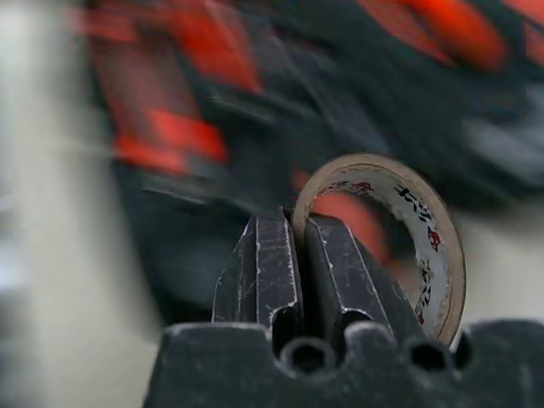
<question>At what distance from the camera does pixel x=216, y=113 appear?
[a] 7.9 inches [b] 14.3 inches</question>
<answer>a</answer>
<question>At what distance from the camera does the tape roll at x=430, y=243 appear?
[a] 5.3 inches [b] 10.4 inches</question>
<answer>a</answer>
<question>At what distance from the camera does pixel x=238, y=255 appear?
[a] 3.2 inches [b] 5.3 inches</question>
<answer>a</answer>
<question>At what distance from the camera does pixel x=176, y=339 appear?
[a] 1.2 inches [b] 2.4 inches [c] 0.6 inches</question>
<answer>b</answer>
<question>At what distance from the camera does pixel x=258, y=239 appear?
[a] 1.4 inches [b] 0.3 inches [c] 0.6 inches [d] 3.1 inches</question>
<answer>d</answer>
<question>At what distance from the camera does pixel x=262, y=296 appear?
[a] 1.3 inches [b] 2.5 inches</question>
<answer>b</answer>
